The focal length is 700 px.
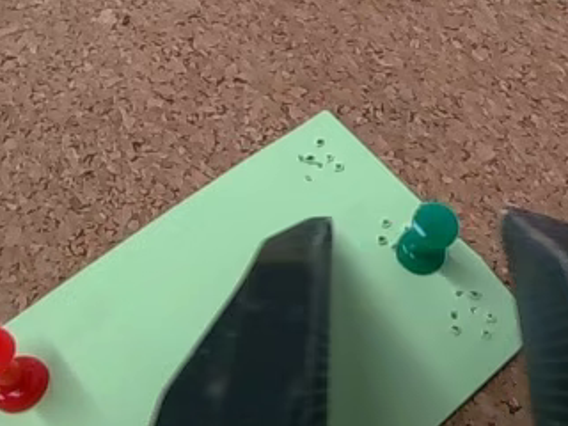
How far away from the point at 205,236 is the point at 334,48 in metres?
0.05

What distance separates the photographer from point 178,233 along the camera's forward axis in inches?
4.46

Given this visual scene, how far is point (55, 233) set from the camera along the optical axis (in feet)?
0.38

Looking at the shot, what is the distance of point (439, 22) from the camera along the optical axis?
0.440 feet

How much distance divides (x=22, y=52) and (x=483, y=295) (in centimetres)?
9.5

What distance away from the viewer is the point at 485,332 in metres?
0.10

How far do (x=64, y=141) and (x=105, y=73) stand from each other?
16mm

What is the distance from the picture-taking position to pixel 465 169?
0.384ft

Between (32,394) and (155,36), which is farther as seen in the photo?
(155,36)

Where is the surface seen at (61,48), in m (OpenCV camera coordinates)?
(-0.042, -0.031, 0.134)

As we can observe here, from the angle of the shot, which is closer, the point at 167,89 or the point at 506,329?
the point at 506,329

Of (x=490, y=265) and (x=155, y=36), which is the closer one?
(x=490, y=265)

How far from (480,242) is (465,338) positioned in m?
0.02

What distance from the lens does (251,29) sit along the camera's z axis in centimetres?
13.5

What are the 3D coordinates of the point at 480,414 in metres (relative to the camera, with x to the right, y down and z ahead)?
(0.027, 0.028, 0.097)

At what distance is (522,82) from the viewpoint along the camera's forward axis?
0.13m

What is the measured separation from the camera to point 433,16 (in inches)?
5.32

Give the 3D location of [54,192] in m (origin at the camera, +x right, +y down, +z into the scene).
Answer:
(-0.037, -0.004, 0.118)

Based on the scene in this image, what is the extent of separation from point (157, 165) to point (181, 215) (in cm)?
1.1

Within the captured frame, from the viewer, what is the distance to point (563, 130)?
12.0cm
